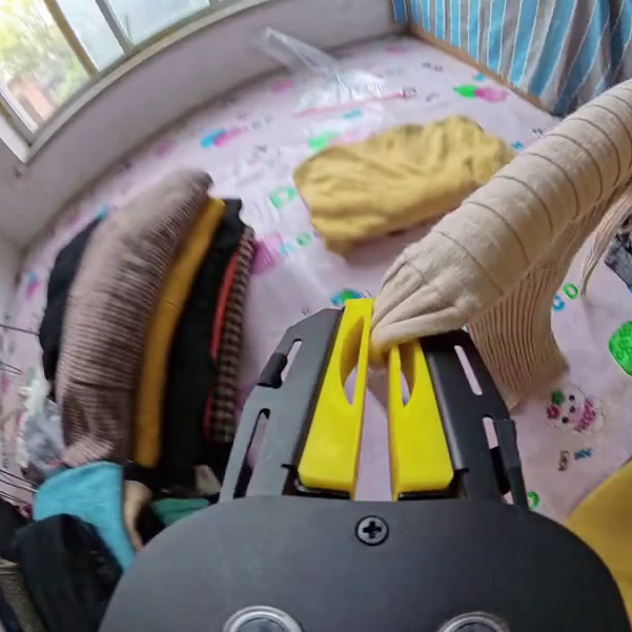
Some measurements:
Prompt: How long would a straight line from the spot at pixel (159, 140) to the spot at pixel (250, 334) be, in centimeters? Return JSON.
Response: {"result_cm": 144.9}

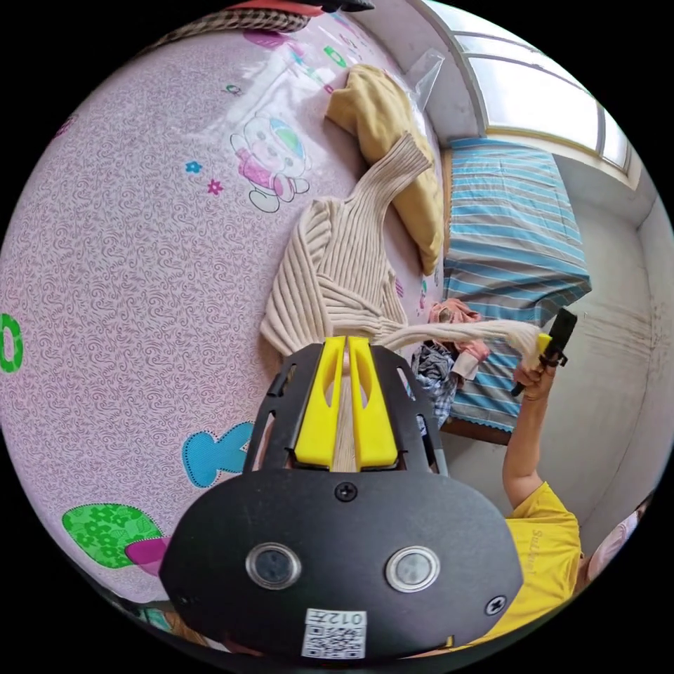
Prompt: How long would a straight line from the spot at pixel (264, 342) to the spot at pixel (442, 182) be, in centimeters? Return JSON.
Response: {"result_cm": 169.4}

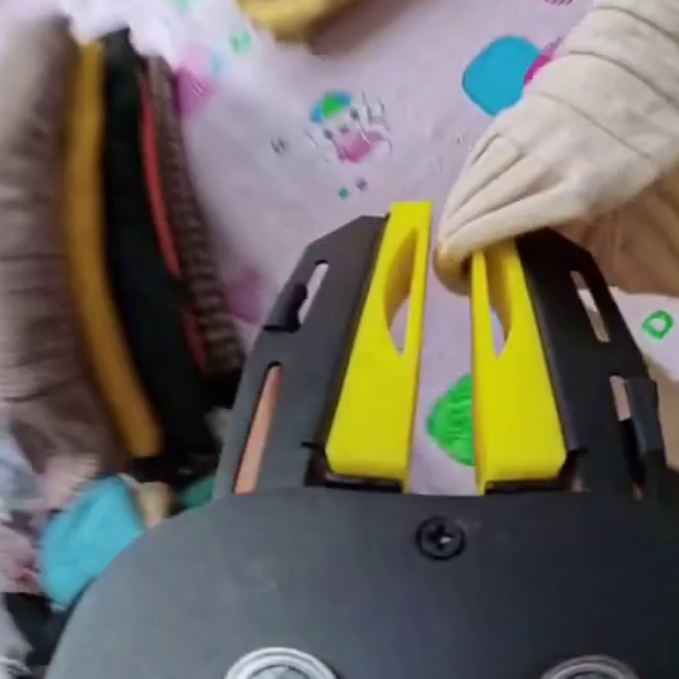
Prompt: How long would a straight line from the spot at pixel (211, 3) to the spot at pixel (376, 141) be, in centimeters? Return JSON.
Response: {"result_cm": 46.3}

